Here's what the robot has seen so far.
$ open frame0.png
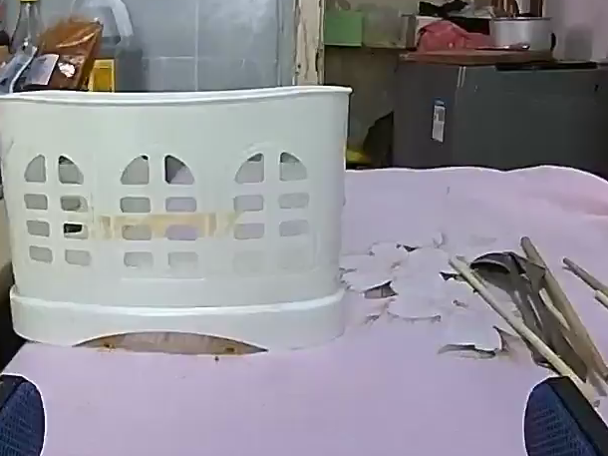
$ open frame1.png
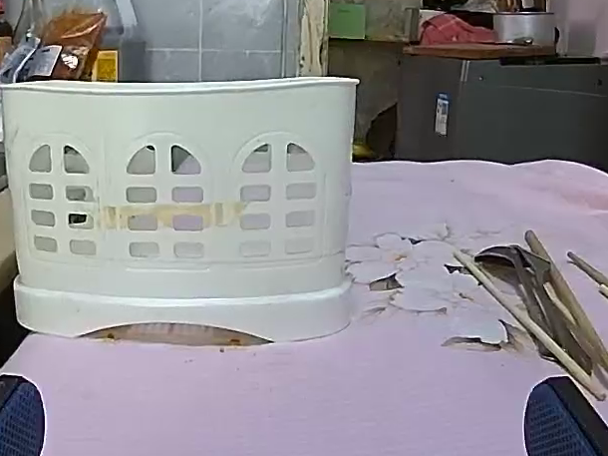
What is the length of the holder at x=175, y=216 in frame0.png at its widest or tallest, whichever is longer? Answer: Roughly 0.17 metres.
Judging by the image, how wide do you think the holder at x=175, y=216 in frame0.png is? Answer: Roughly 0.12 metres.
